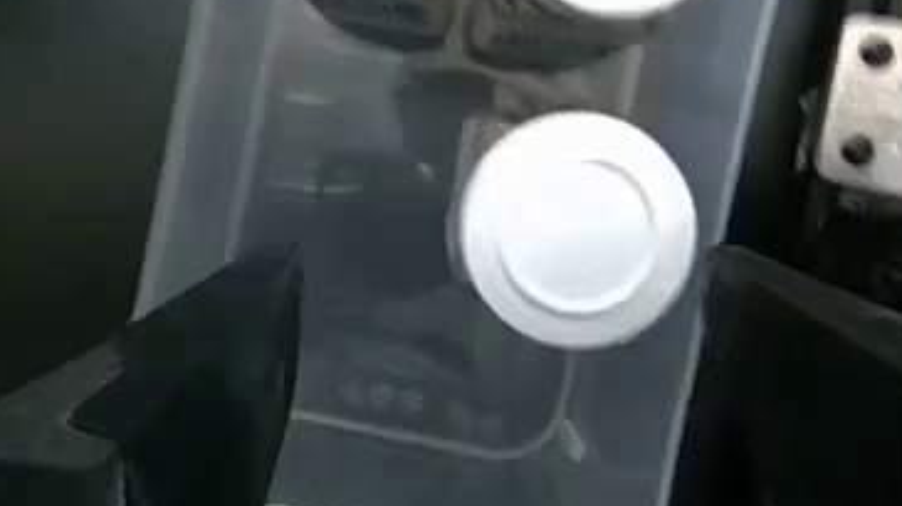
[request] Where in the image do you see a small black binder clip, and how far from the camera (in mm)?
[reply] I don't see the small black binder clip anywhere in the frame.
[request] Give a pixel on any jars, and its distance along the optical axis in mm.
[reply] (579, 225), 147mm
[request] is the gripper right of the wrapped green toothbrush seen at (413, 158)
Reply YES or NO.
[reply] I'd need a view that shows the wrapped green toothbrush, and this one doesn't.
